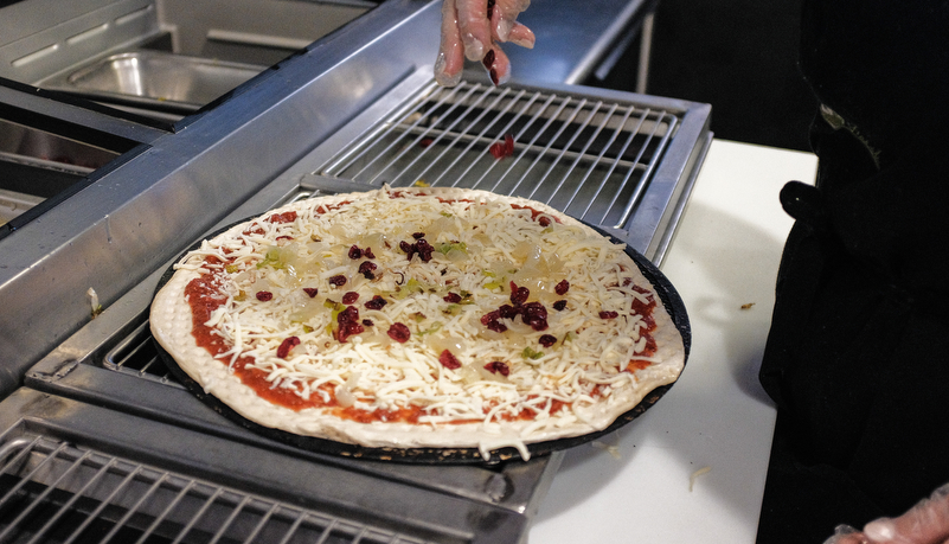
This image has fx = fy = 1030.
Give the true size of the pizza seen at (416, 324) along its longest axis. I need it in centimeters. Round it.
43 centimetres
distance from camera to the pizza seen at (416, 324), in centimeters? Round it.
83 centimetres
